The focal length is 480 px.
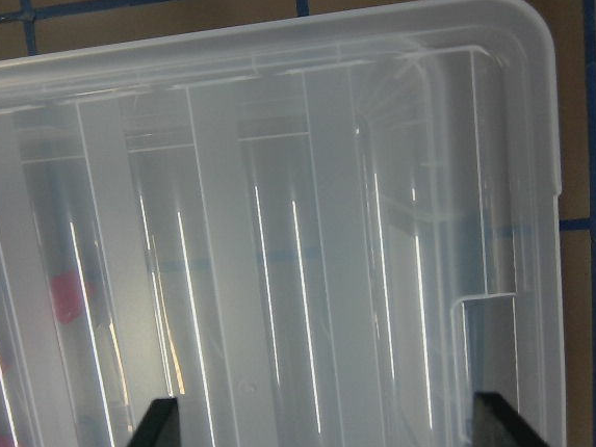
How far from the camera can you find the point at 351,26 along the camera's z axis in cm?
27.2

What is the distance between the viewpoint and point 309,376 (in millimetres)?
453

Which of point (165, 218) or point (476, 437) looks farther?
point (165, 218)

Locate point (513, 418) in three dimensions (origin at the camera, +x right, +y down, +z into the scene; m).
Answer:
(0.057, 0.052, 0.128)

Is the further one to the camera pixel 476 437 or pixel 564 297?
pixel 564 297

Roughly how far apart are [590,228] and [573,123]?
0.094 metres

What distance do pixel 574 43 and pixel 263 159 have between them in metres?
0.281

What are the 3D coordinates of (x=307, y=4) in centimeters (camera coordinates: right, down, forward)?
(0.8, -18.7, 41.3)

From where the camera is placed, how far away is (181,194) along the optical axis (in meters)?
0.433

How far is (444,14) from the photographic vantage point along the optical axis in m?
0.270

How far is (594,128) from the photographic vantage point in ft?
1.367

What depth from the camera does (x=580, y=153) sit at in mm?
420

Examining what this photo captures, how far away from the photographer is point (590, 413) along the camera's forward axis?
0.452 meters

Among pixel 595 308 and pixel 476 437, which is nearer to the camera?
pixel 476 437

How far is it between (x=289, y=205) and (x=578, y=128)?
25.8 cm

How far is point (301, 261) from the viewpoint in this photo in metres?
0.438

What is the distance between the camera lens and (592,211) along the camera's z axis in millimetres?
427

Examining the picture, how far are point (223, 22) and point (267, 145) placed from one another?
11.3 cm

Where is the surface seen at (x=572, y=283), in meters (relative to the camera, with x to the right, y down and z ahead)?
(0.248, 0.054, 0.436)

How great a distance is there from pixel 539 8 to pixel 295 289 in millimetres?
317

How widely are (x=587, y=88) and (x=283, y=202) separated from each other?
27.7 cm
